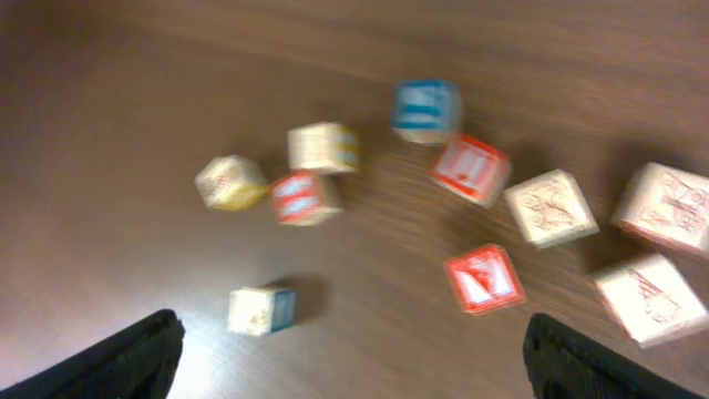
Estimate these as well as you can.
L/R of the red-lettered block at (485,284) w.r.t. gripper:
Right.
the dog block at (233,186) lateral position vs fingertips:
9.4cm left.
the red-lettered block at (485,284) distance along gripper axis:
8.5cm.
